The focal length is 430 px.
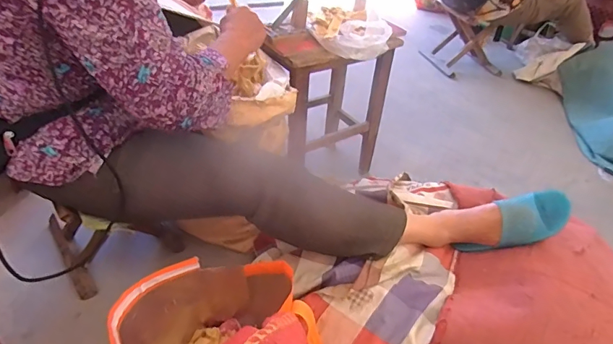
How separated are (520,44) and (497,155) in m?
0.959

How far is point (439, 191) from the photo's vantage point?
3.274ft

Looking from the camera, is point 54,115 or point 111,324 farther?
point 54,115

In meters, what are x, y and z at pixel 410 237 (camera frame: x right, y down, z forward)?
(0.207, 0.130, 0.843)

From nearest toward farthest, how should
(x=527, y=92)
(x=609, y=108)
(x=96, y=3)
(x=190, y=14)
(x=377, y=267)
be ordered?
(x=96, y=3) → (x=377, y=267) → (x=190, y=14) → (x=609, y=108) → (x=527, y=92)

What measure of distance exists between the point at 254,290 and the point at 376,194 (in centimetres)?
37.5

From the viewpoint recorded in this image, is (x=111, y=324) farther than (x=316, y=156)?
No

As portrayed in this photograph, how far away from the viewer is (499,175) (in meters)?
1.406

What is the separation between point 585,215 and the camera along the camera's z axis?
1.284 meters

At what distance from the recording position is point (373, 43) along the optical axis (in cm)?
100.2

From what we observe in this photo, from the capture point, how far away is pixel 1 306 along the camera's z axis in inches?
35.78

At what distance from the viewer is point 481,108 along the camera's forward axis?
68.01 inches

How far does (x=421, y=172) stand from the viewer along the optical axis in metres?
1.406

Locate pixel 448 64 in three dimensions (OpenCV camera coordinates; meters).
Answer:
(0.682, -0.514, 2.023)

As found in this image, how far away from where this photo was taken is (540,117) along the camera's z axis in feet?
5.652

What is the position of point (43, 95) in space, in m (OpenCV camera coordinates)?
(-0.407, -0.118, 0.676)

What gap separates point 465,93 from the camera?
1.807 m

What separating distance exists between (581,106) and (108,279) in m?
1.810

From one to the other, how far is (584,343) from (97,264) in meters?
0.980

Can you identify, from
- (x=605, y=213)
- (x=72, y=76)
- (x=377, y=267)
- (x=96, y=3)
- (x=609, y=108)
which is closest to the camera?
(x=96, y=3)

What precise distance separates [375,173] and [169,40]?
34.90 inches

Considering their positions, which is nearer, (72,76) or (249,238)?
(72,76)

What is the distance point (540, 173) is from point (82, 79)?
136.1cm
